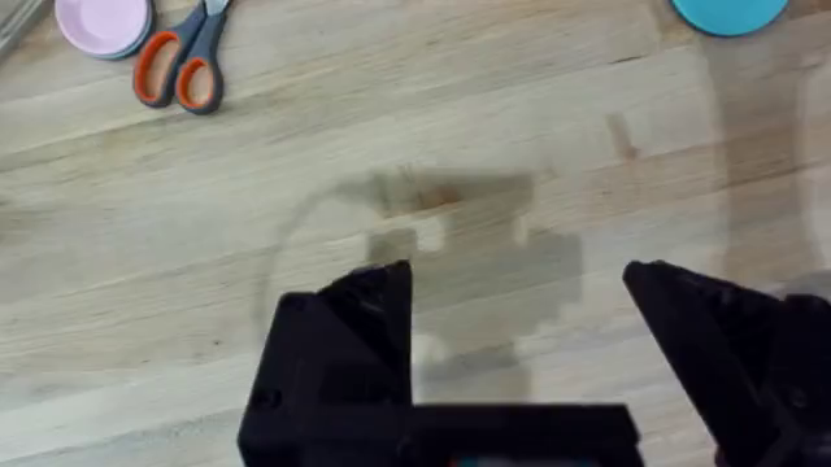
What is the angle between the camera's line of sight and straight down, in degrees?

1

